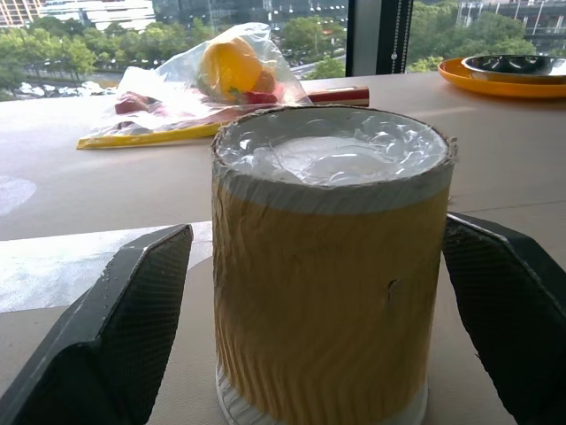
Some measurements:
1. The spot at pixel (179, 297) or the spot at pixel (107, 219), which one's closer?
the spot at pixel (179, 297)
2. Give me the range from the camera to the spot at pixel (268, 56). Answer in centimeters. Round it. Spell it out.
thirty-eight centimetres
3. what is distance of the upturned paper cup at (329, 266) to the camera
Answer in centimeters. Round it. Spell it out.
seven centimetres
4. Could you check if the spot at pixel (427, 212) is closer to the camera than 5 centimetres? Answer yes or no.
no
